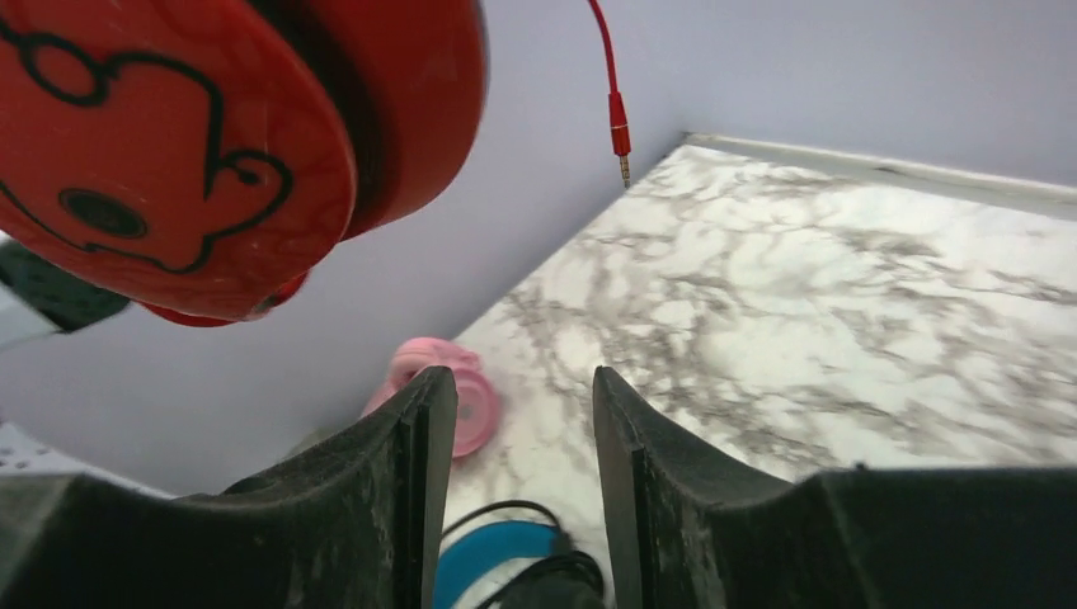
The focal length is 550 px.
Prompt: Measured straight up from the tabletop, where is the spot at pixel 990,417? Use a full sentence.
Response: Measured up from the tabletop, the spot at pixel 990,417 is at 0 mm.

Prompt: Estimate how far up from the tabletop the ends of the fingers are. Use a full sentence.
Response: The tool tip's height over the tabletop is 324 mm.

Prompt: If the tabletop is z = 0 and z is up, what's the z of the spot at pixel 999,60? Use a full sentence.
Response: The spot at pixel 999,60 is 116 mm above the tabletop.

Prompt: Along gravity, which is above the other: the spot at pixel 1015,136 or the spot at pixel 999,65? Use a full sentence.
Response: The one that's higher is the spot at pixel 999,65.

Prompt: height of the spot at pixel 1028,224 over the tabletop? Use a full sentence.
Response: Relative to the tabletop, the height of the spot at pixel 1028,224 is 0 mm.

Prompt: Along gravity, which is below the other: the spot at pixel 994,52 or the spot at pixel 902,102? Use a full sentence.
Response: The one that's lower is the spot at pixel 902,102.

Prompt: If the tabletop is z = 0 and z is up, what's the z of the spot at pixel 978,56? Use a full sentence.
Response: Measured up from the tabletop, the spot at pixel 978,56 is at 121 mm.

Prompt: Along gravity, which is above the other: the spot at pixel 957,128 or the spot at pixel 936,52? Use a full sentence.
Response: Of the spot at pixel 957,128 and the spot at pixel 936,52, the spot at pixel 936,52 is higher.

